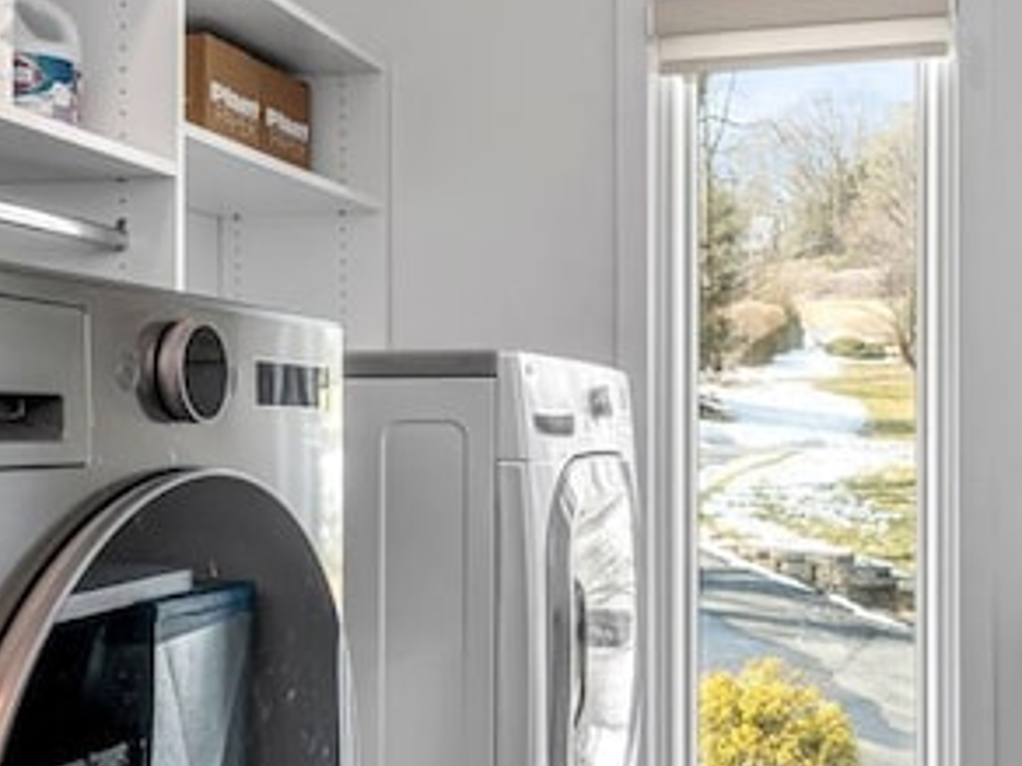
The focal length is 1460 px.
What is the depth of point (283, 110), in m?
2.711
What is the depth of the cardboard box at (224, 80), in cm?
245.5
